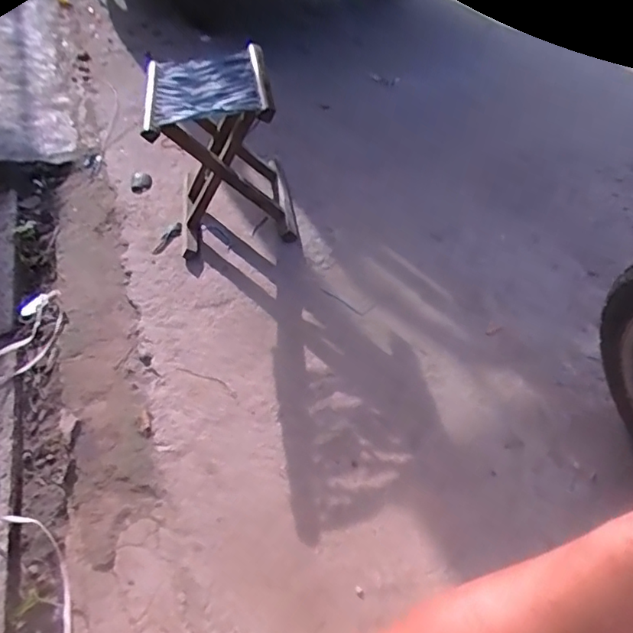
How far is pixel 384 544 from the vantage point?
0.762 m

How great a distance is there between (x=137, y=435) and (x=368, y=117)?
1.136m

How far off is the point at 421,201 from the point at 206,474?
0.835m

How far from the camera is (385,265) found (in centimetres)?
117.1

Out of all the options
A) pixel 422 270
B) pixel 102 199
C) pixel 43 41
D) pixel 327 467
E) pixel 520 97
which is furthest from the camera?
pixel 43 41

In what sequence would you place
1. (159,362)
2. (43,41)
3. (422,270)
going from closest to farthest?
(159,362), (422,270), (43,41)

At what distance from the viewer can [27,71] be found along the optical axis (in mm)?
1849

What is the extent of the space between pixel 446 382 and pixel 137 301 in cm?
61.9

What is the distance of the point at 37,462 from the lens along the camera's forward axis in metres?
0.931

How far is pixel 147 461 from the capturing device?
88.1cm

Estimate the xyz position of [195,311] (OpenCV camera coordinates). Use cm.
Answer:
(-23.5, -1.0, 108.3)

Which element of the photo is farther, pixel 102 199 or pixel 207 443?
pixel 102 199

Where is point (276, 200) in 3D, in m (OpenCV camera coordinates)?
(-0.093, -0.269, 1.297)

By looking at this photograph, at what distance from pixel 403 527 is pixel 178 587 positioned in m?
0.312

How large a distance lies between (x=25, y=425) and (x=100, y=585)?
361 millimetres

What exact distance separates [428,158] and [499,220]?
0.353 metres

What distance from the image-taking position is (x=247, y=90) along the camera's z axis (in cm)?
108.5

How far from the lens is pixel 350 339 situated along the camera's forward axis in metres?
0.995

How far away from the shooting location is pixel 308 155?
57.20 inches

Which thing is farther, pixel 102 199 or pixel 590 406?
pixel 102 199

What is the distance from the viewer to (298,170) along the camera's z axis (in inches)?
55.47

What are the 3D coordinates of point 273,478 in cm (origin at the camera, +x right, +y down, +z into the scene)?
(-6.4, 24.0, 82.4)

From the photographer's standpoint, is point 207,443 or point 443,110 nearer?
point 207,443
